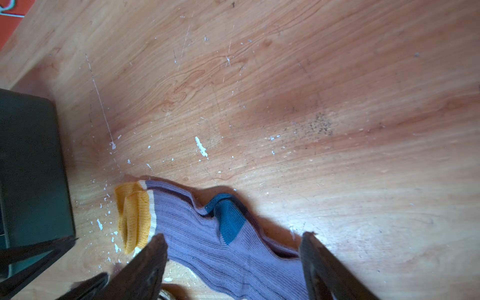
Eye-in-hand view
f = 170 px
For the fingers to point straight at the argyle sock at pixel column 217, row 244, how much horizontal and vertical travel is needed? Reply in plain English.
The move is 18 mm to the left and 97 mm down.
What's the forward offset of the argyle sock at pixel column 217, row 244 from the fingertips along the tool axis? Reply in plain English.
The argyle sock at pixel column 217, row 244 is 65 mm ahead.
